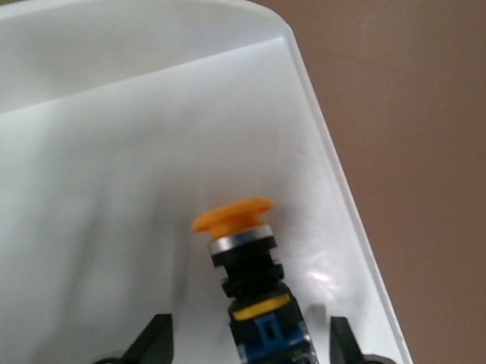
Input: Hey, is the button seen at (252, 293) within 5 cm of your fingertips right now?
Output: yes
